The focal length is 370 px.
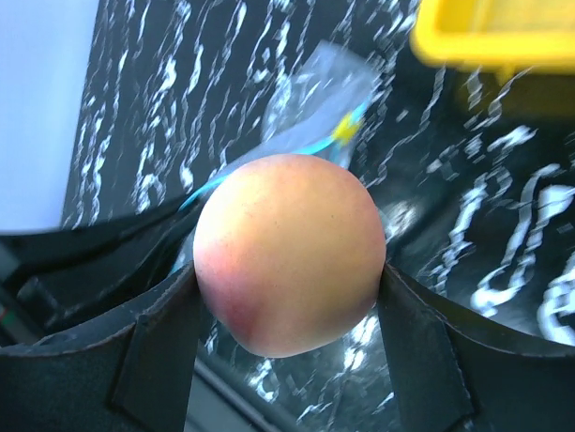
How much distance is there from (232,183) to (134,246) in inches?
4.32

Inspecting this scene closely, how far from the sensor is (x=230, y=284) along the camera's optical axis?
0.116 m

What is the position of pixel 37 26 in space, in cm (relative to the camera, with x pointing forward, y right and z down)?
(59.0, -39.5, -29.9)

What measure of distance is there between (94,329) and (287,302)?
54 millimetres

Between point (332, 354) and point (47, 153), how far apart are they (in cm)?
61.0

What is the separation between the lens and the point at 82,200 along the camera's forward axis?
61.3 centimetres

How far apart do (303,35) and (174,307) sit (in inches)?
12.72

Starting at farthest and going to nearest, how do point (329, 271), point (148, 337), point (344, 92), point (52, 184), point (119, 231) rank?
point (52, 184) → point (344, 92) → point (119, 231) → point (329, 271) → point (148, 337)

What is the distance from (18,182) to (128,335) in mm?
702

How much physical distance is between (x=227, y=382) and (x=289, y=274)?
332mm

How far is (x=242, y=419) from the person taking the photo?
37.9cm

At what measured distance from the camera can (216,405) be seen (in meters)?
0.108

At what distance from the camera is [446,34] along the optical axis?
0.223 m

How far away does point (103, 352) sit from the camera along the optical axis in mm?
61

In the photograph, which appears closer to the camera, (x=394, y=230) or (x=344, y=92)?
(x=394, y=230)

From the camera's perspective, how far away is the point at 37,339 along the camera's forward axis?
0.153m

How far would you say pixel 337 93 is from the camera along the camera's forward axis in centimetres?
32.2

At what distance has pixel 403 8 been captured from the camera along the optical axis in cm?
29.1

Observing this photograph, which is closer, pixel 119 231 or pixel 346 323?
pixel 346 323

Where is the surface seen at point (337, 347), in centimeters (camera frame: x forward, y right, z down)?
(31.6, 4.3, 11.5)

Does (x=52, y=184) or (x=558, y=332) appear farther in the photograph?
(x=52, y=184)

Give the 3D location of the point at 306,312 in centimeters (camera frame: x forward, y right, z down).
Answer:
(11.6, 0.6, 3.1)

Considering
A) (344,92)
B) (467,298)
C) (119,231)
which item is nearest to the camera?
(119,231)
